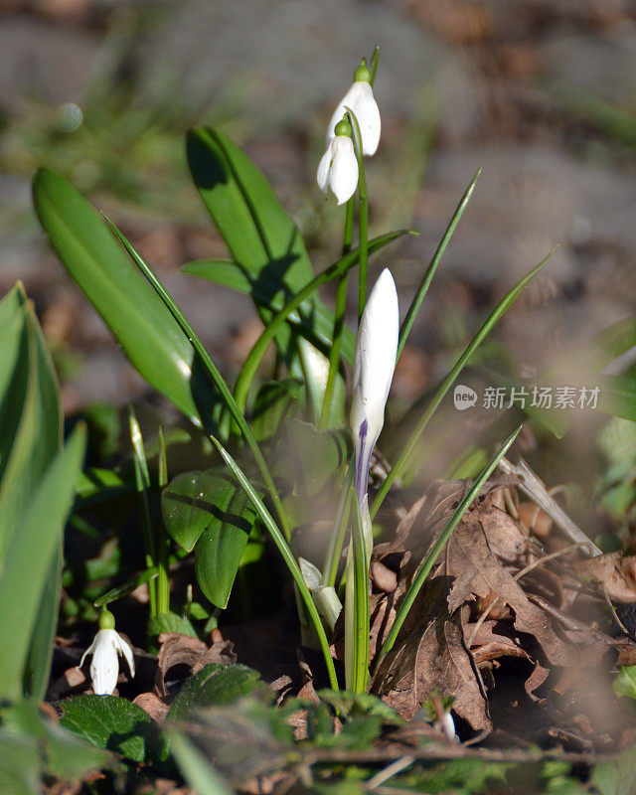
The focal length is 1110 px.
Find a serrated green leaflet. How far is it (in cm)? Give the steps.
Position in the image: (215, 688)
Edge pixels: (170, 708), (257, 672)
Size in the image = √((257 − 170)² + (708 − 672)²) = 94 px
True size ≈ 2.1 cm
Depth = focal length × true size ÷ size in the image = 1110 × 2.1 ÷ 94 = 24.8 cm
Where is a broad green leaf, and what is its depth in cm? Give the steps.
Position in the image: (122, 296)
Edge pixels: (37, 175), (208, 417)
Size in the image = √((208 − 37)² + (417 − 175)²) = 296 px
True size ≈ 8.5 cm
Depth = focal length × true size ÷ size in the image = 1110 × 8.5 ÷ 296 = 31.9 cm
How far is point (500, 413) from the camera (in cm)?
31.7
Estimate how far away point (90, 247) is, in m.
0.316
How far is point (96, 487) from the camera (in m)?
0.320
